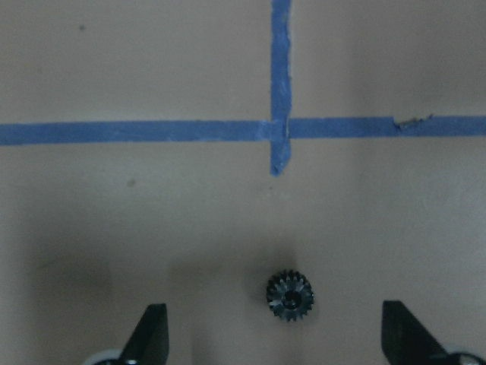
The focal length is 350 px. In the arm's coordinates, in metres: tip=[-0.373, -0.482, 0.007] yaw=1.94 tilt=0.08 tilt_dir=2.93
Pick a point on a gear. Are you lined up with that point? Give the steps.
Gear: at (289, 290)
Spot straight below the gripper: (271, 306)
Gap right in the image ≈ 0.008 m
Gap up in the image ≈ 0.008 m
Image right, in the arm's axes = (cos(yaw), sin(yaw)) = (cos(1.94), sin(1.94)) = (-0.361, 0.933)
Image up, in the arm's axes = (-sin(yaw), cos(yaw)) = (-0.933, -0.361)
Move = gap right × image right + gap up × image up = 0.008 × (-0.361, 0.933) + 0.008 × (-0.933, -0.361) = (-0.010, 0.005) m
New position = tip + move = (-0.373, -0.482) + (-0.010, 0.005) = (-0.383, -0.477) m
Length of the move = √((-0.010)² + 0.005²) = 0.011 m
Lined up (within 0.02 m)? 0.011 < 0.02, so yes
